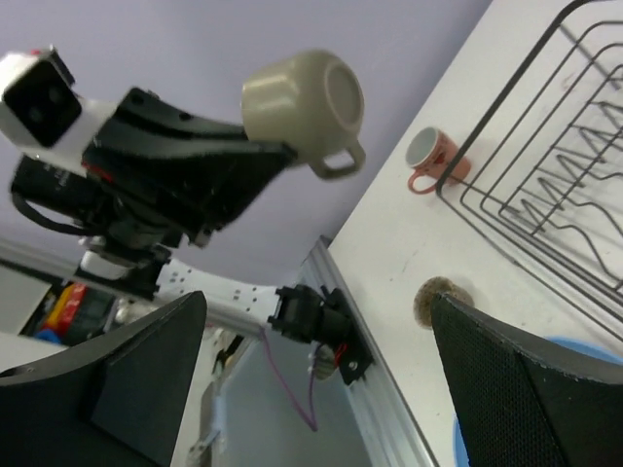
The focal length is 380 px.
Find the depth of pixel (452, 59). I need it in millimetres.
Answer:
It's roughly 799 millimetres from the lens.
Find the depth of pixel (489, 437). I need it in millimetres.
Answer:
It's roughly 98 millimetres from the lens.
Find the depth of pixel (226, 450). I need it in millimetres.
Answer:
It's roughly 925 millimetres from the lens.
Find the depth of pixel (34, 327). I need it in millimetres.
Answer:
It's roughly 2551 millimetres from the lens.
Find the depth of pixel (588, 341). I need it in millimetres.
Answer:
It's roughly 362 millimetres from the lens.
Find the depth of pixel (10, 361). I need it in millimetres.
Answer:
It's roughly 2250 millimetres from the lens.
